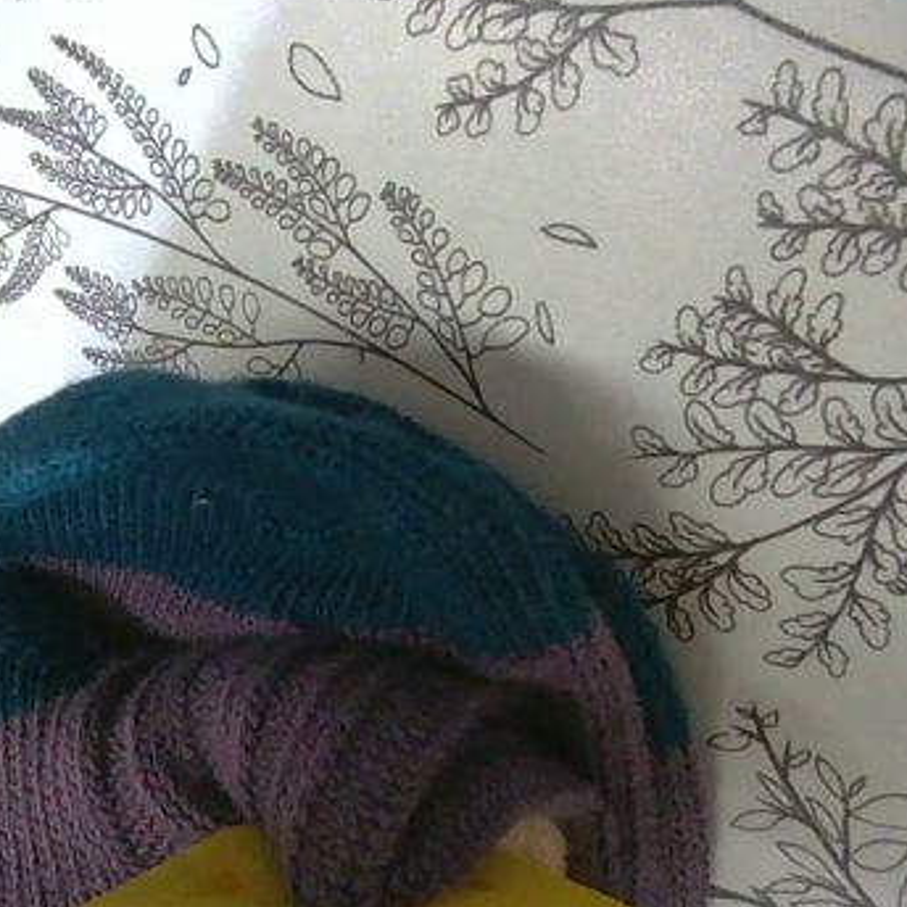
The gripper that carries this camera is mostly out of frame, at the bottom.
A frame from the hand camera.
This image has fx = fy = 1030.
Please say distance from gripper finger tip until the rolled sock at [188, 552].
0.034 metres
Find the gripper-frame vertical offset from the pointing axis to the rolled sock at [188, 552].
0.022 metres up
